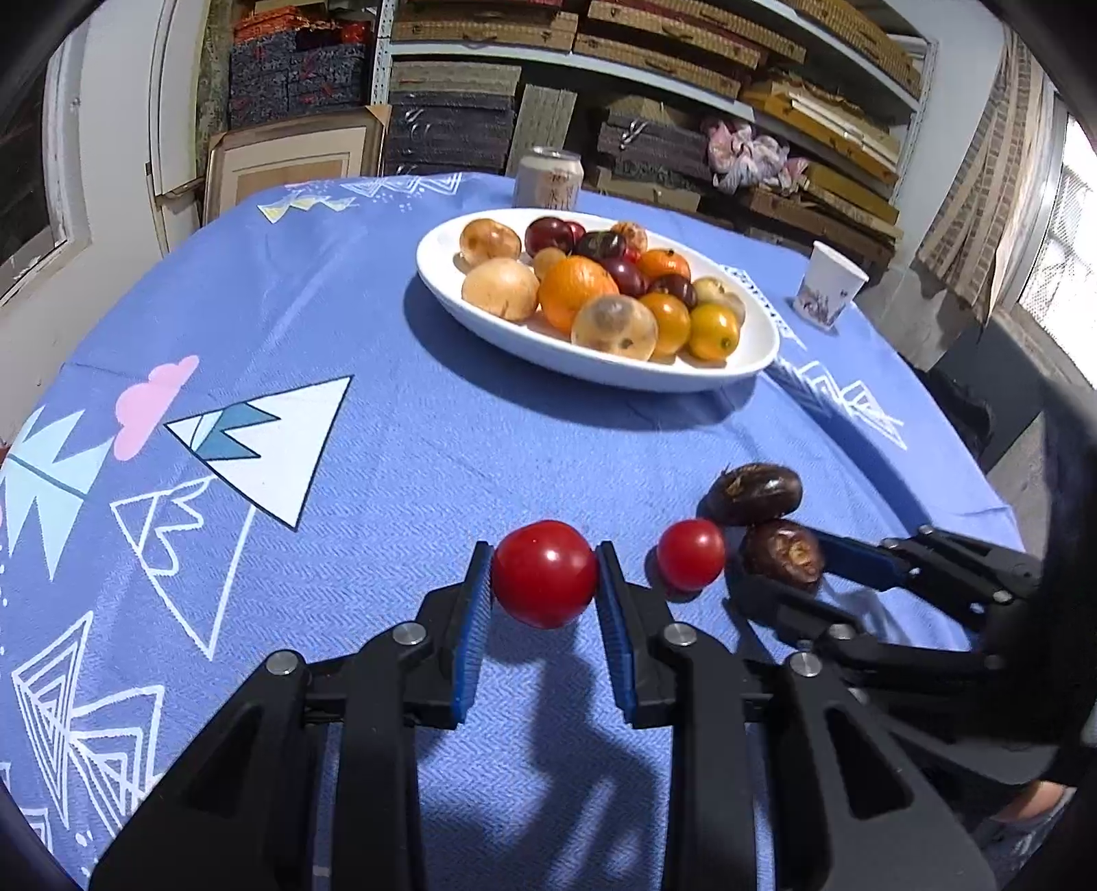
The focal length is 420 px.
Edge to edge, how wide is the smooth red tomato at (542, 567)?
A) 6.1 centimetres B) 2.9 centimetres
B
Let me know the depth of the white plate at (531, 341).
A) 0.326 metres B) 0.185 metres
B
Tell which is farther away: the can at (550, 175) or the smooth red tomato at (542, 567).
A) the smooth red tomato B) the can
B
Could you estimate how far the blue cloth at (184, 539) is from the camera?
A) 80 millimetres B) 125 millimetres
B
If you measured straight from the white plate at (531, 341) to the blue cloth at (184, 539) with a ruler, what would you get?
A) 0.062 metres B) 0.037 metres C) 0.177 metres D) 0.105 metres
C
